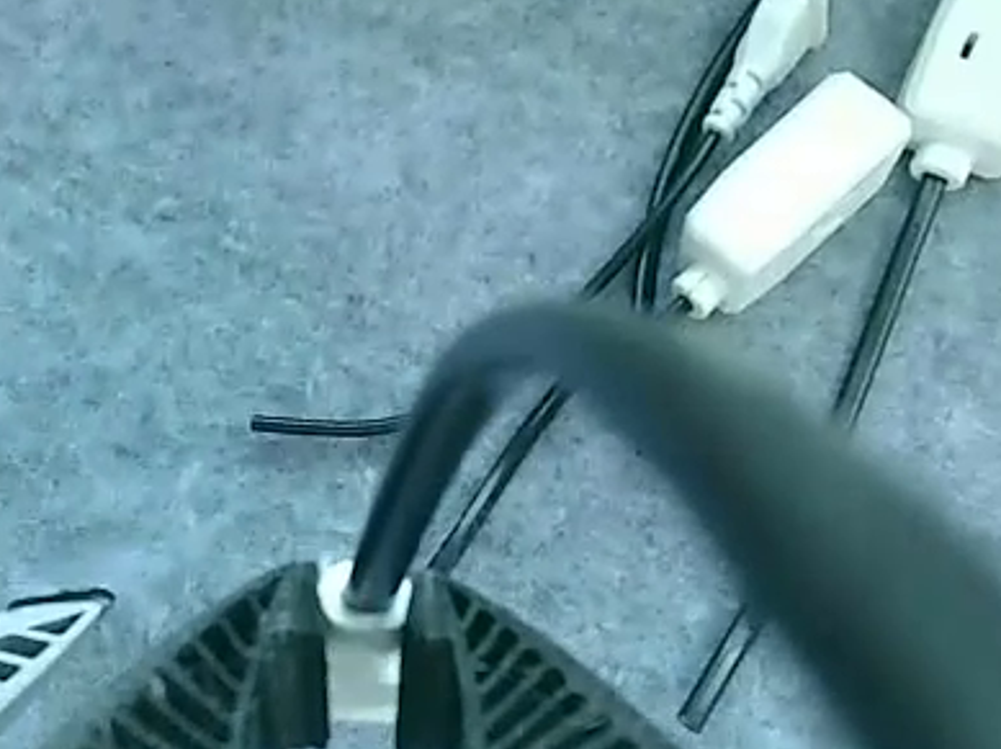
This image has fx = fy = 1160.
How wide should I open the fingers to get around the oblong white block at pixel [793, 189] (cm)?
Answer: 2.5 centimetres
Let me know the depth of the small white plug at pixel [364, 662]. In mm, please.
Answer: 122 millimetres
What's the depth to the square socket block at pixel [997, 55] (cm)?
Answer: 24.8 centimetres
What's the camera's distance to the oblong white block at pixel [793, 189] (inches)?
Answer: 9.2 inches
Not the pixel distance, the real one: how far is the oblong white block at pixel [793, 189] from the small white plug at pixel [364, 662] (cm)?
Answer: 15.2 centimetres
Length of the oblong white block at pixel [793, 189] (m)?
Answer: 0.058 metres
